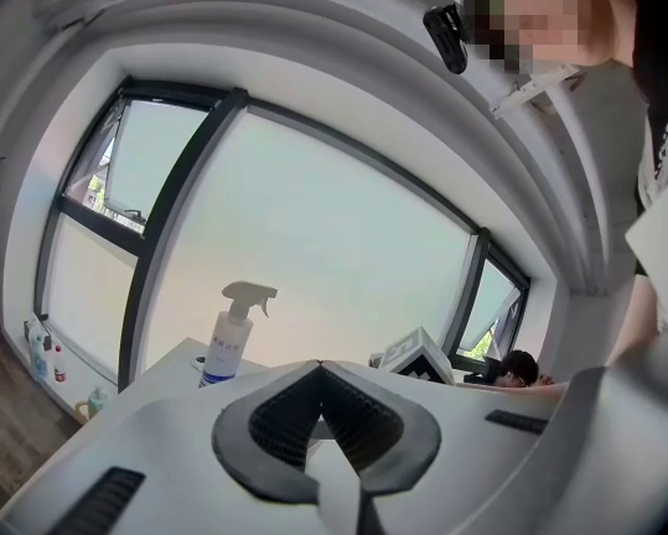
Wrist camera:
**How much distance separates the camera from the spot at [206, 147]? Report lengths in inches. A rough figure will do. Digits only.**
25

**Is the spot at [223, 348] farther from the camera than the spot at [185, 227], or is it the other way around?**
spot at [185, 227]

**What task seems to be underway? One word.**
Unclear

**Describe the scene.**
A wide-angle view looks over a dark-tipped gripper toward a white surface with a white spray bottle and a white box. Behind it are large dark-framed windows with pale panes, and a few small bottles sit low on the left. One person stands close by on the right, and another person's dark-haired head is visible farther back.

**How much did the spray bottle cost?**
Can't tell from the photo.

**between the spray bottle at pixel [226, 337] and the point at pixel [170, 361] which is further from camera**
point at pixel [170, 361]

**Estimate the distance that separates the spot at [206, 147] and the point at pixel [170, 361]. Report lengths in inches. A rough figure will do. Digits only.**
33

